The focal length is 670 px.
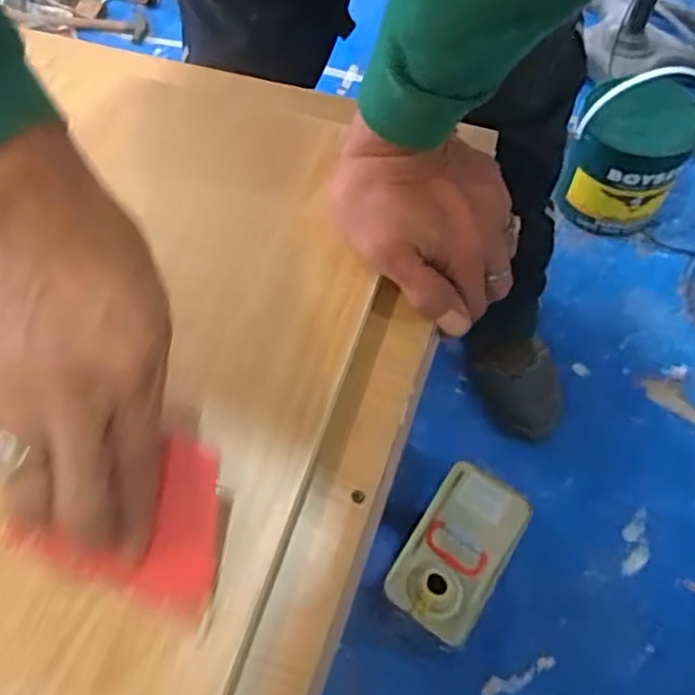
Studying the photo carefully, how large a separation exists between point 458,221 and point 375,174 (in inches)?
2.22

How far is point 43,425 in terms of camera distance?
26.9 cm

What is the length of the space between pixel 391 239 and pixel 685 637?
0.797 m

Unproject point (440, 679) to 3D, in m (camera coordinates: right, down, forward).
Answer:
(0.097, 0.388, 0.922)

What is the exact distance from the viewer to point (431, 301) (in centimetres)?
41.1

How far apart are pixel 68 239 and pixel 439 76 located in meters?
0.195

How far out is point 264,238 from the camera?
42.5 centimetres

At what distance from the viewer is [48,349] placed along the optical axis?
267 millimetres

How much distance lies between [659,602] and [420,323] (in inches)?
28.50

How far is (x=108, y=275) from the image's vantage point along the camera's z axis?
0.278 meters

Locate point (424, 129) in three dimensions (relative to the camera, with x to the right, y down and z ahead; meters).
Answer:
(0.040, -0.126, 0.375)

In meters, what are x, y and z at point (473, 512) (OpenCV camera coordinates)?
(0.119, 0.161, 0.771)

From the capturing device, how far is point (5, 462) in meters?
0.270

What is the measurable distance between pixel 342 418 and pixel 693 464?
31.99 inches

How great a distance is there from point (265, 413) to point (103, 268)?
131mm

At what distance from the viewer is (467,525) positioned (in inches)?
29.96

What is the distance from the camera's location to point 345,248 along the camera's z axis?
415mm

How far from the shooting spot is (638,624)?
968 millimetres
